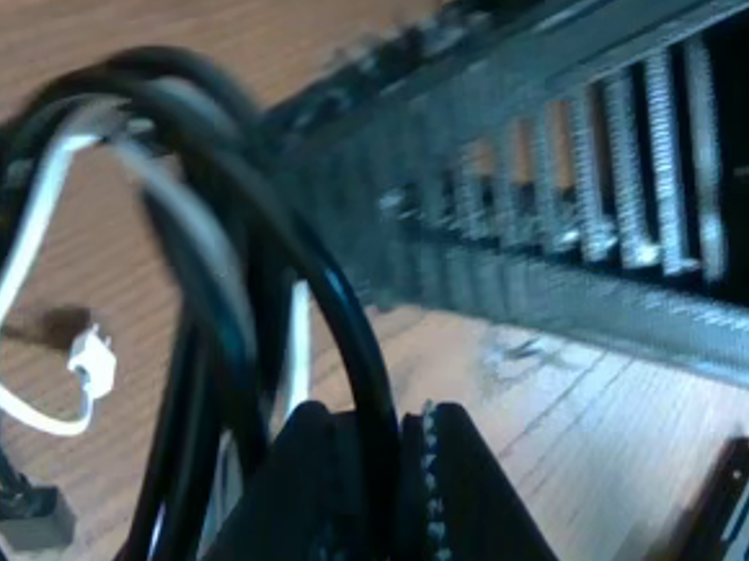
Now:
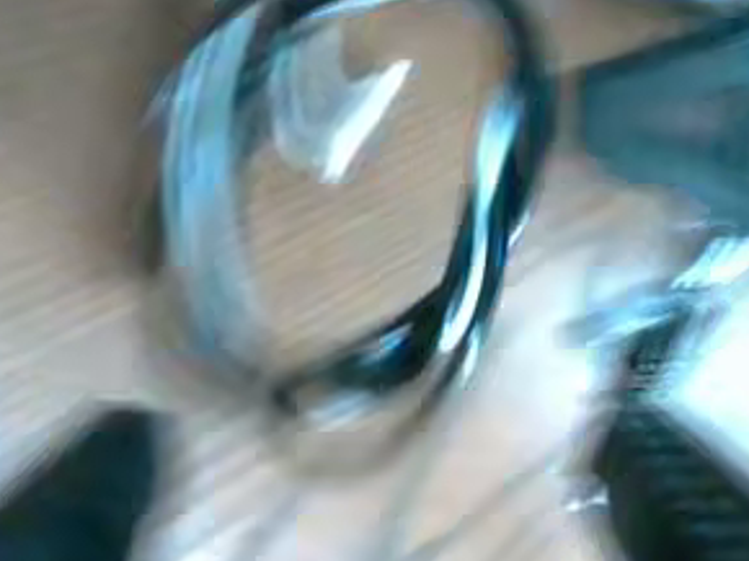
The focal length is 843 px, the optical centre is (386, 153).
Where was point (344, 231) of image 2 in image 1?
hidden
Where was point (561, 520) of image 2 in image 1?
hidden
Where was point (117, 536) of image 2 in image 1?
on the gripper
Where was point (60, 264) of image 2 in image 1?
out of view
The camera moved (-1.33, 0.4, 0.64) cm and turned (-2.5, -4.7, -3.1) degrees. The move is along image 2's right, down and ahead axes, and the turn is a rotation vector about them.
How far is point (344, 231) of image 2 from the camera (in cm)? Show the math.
Match in image 1: hidden, so can't triangulate
Depth: about 30.4 cm
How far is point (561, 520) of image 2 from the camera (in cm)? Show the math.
Match in image 1: hidden, so can't triangulate
Depth: about 36.4 cm
